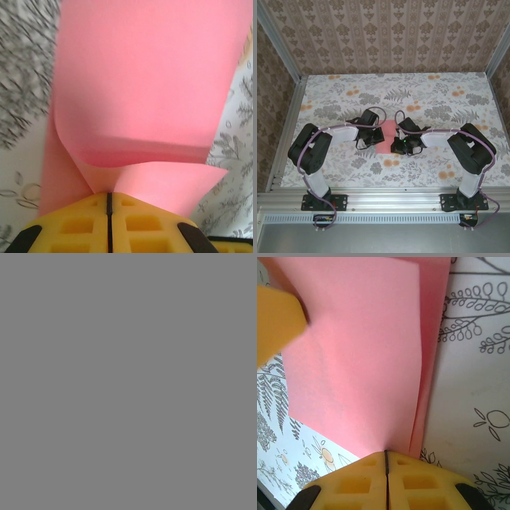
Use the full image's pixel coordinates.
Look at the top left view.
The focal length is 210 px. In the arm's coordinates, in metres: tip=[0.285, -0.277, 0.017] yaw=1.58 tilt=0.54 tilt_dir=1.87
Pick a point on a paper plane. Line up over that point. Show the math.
Paper plane: pixel (146, 78)
Going straight down, the gripper lands at: (106, 198)
Offset right in the picture: about 0.019 m
Offset up in the picture: about 0.054 m
Picture right, in the arm's axes = (cos(yaw), sin(yaw)) = (cos(1.58), sin(1.58)) = (-0.009, 1.000)
Picture up, in the arm's axes = (-sin(yaw), cos(yaw)) = (-1.000, -0.009)
Move = offset right * picture right + offset up * picture up = 0.019 * (-0.009, 1.000) + 0.054 * (-1.000, -0.009) = (-0.054, 0.019) m
Goal = tip + move = (0.285, -0.277) + (-0.054, 0.019) = (0.231, -0.258) m
Length of the move = sqrt((-0.054)^2 + 0.019^2) = 0.057 m
Already lined up (within 0.02 m)? 0.057 >= 0.02, so no
